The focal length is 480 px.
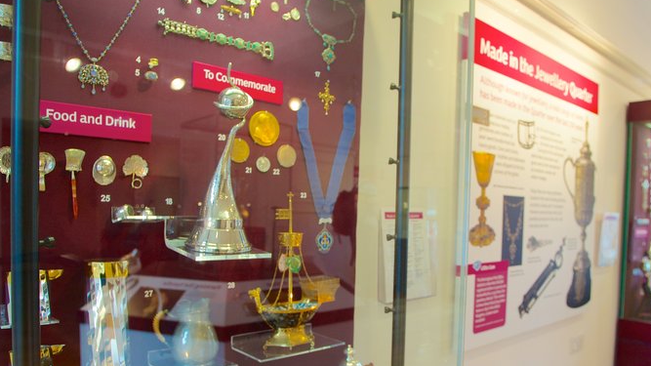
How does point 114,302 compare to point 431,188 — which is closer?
point 114,302

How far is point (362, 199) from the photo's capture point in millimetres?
1465

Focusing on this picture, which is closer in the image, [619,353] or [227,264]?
[227,264]

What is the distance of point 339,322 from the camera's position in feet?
4.65

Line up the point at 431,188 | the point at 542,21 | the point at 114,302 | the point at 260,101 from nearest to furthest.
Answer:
the point at 114,302
the point at 260,101
the point at 431,188
the point at 542,21

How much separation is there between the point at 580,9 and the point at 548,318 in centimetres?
188

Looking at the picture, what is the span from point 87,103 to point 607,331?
357 cm

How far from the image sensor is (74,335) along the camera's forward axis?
1.00 m

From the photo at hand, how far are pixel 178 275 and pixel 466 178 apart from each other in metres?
0.87

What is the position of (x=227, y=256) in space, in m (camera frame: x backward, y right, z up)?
(-1.11, -0.22, -0.17)

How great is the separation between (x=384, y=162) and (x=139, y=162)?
0.68 metres

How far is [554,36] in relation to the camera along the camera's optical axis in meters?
2.60

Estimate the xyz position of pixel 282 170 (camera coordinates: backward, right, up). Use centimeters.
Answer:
(-132, -11, 3)

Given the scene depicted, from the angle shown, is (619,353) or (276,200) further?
(619,353)

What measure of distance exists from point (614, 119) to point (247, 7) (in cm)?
302

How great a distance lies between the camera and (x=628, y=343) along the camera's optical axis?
10.7 ft

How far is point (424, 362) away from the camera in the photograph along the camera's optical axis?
1.49 meters

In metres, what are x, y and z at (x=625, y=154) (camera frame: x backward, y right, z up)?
(-3.40, 2.26, 0.21)

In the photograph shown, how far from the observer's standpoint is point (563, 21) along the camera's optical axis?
2.62 m

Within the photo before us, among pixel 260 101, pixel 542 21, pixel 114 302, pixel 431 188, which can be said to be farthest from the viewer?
pixel 542 21

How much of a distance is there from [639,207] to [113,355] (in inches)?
145

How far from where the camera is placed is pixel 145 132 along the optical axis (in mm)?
1099

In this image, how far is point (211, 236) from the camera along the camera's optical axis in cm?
109
